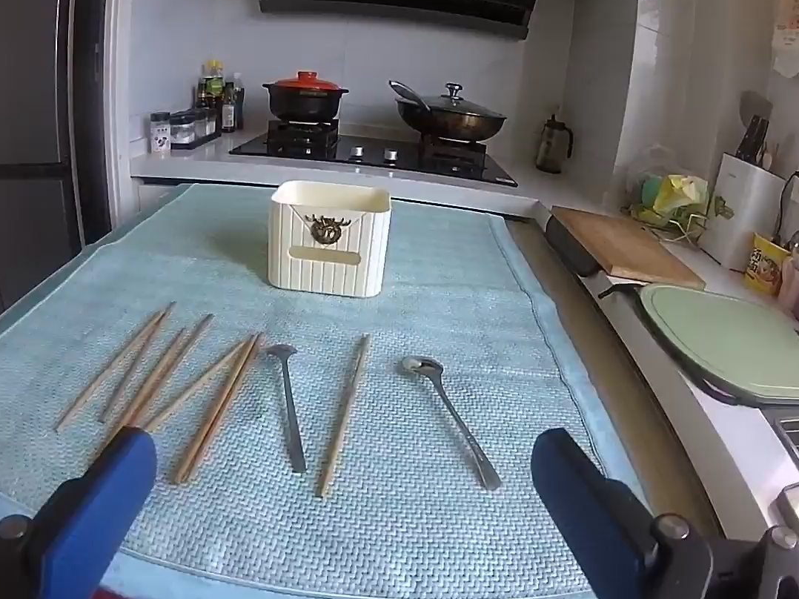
Comparing the cream utensil box at column 330, row 231 with the wooden board at column 627, row 251, the nearer to the camera is the cream utensil box.
distance from the cream utensil box at column 330, row 231 to the wooden board at column 627, row 251 is roughly 52 centimeters
The physical width of the cream utensil box at column 330, row 231 comes out to 16 centimeters.
Out of the green board at column 734, row 328 and the wok at column 450, row 117, closest to the camera is the green board.
